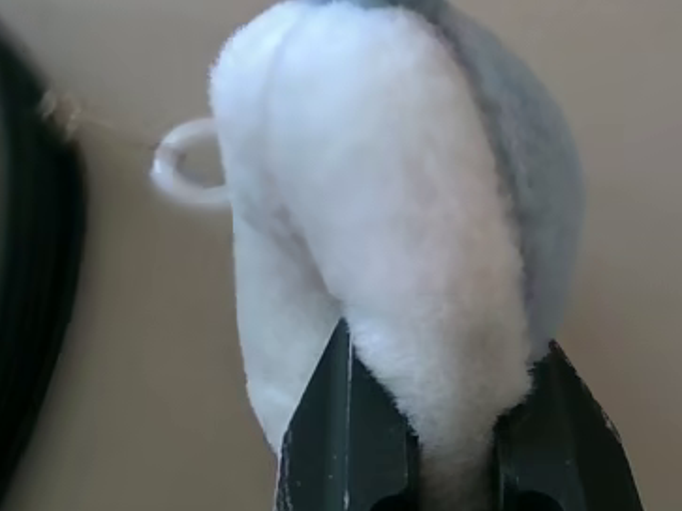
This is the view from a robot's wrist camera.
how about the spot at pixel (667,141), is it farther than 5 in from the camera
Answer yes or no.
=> Yes
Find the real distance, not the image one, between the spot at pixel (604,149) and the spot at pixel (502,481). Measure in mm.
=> It's about 106 mm.
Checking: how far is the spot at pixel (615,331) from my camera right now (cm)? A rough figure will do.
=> Depth: 15 cm.
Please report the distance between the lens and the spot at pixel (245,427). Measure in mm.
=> 149 mm from the camera.
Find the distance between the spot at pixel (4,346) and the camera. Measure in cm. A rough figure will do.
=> Somewhere near 15 cm.
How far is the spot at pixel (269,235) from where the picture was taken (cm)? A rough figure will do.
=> I'd say 11 cm.
